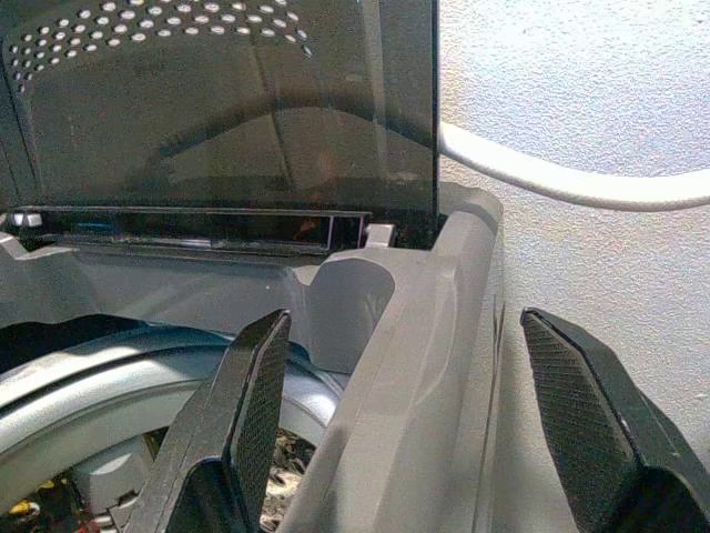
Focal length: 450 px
Measured from the camera, pixel (x=84, y=174) is 38.5 cm away.
The distance between the lens and pixel (x=428, y=302) is 18.9 cm.
Between pixel (x=365, y=143) and pixel (x=586, y=317), the one more in the foreground is pixel (x=365, y=143).
From where the picture was taken, pixel (x=555, y=103) is about 38.8 cm away.
The camera is separated from pixel (x=150, y=22) by 29.5 cm.
The estimated depth of pixel (x=482, y=22) from the camera is 38.6 cm.
